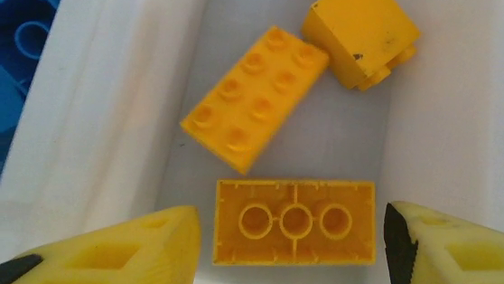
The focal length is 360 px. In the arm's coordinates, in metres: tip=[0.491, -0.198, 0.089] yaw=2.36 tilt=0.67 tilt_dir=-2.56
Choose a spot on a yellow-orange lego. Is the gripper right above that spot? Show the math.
Yellow-orange lego: pixel (269, 221)
Where the gripper would land: (271, 203)
Error right in the picture ≈ -0.001 m
Error up in the picture ≈ -0.007 m
Picture right, in the arm's axes = (cos(yaw), sin(yaw)) = (cos(2.36), sin(2.36)) = (-0.710, 0.704)
Picture up, in the arm's axes = (-sin(yaw), cos(yaw)) = (-0.704, -0.710)
Move = error right * picture right + error up * picture up = -0.001 * (-0.710, 0.704) + (-0.007) * (-0.704, -0.710) = (0.006, 0.004) m
New position = tip + move = (0.491, -0.198) + (0.006, 0.004) = (0.497, -0.194) m
Length of the move = sqrt(0.006^2 + 0.004^2) = 0.007 m
Lined up (within 0.02 m)? 0.007 < 0.02, so yes
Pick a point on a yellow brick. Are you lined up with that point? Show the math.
Yellow brick: pixel (239, 116)
Where the gripper would land: (271, 203)
Error right in the picture ≈ -0.013 m
Error up in the picture ≈ 0.033 m
Picture right, in the arm's axes = (cos(yaw), sin(yaw)) = (cos(2.36), sin(2.36)) = (-0.710, 0.704)
Picture up, in the arm's axes = (-sin(yaw), cos(yaw)) = (-0.704, -0.710)
Move = error right * picture right + error up * picture up = -0.013 * (-0.710, 0.704) + 0.033 * (-0.704, -0.710) = (-0.014, -0.033) m
New position = tip + move = (0.491, -0.198) + (-0.014, -0.033) = (0.477, -0.231) m
Length of the move = sqrt((-0.014)^2 + (-0.033)^2) = 0.036 m
Lined up (within 0.02 m)? 0.036 >= 0.02, so no
